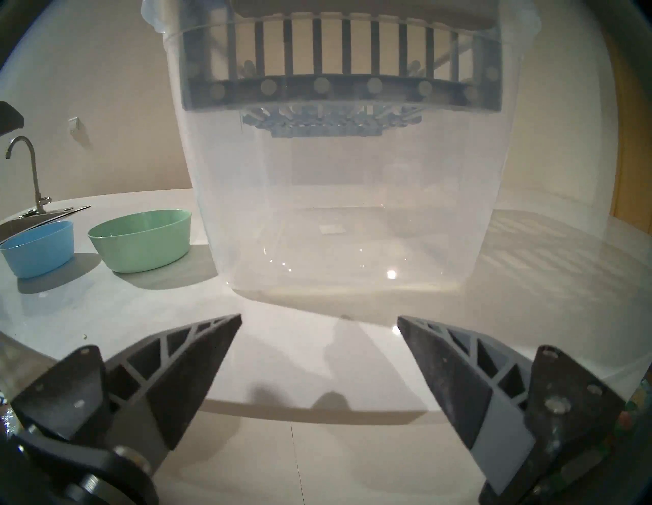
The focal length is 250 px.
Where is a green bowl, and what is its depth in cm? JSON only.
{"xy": [143, 241], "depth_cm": 23.0}
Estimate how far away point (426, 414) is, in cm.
10.8
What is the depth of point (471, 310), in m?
0.18
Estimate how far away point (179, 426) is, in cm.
6.5
